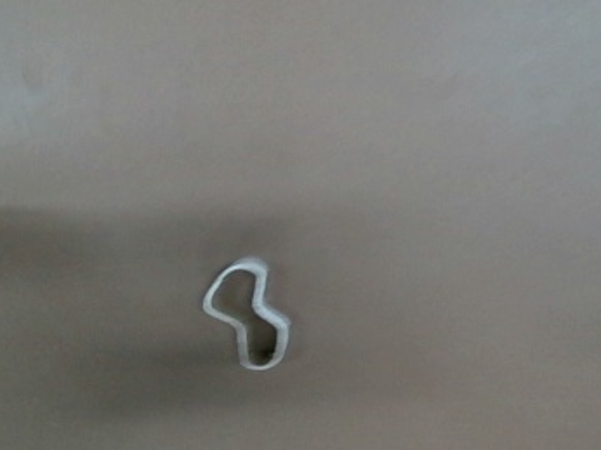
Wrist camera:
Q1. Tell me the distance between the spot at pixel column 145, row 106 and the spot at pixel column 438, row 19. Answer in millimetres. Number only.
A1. 169

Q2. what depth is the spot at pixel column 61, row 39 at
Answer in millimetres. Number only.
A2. 388

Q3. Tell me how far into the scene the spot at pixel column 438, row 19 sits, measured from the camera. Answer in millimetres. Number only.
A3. 358

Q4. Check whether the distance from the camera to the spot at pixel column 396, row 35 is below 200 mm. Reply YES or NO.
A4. NO

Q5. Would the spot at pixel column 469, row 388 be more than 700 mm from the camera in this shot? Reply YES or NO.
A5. NO

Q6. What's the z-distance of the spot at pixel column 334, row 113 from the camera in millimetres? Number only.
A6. 374

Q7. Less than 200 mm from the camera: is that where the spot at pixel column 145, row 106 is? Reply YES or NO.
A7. NO

